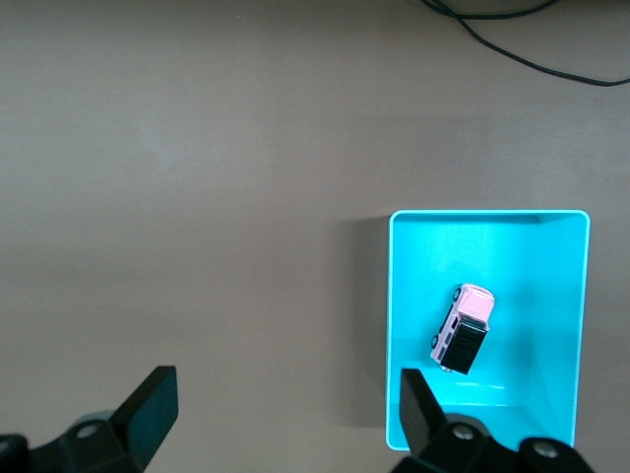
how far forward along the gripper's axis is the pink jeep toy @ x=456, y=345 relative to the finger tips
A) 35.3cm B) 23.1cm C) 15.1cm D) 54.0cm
A) 35.3cm
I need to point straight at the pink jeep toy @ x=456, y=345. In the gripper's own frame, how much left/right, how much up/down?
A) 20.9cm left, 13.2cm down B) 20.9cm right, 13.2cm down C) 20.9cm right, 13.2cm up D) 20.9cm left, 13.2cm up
B) 20.9cm right, 13.2cm down
